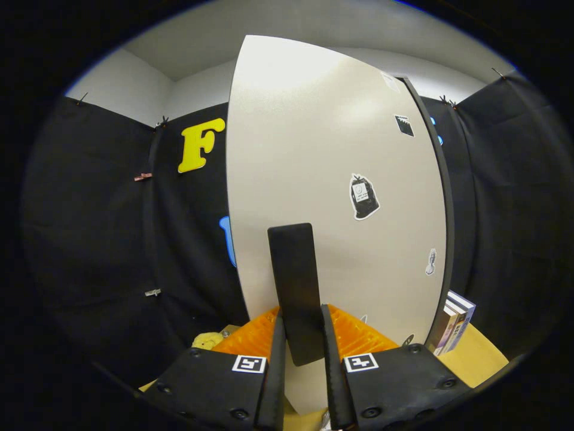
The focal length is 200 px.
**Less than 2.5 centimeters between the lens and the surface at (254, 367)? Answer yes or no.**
no

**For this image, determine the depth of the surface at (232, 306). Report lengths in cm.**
I'd estimate 79.3 centimeters.

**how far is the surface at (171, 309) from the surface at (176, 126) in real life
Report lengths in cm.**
~119.1 centimeters

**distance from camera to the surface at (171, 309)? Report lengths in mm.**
Roughly 796 millimeters.

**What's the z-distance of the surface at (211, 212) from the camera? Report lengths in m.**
0.838 meters.

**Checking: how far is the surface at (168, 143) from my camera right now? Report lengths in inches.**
Its depth is about 36.7 inches.

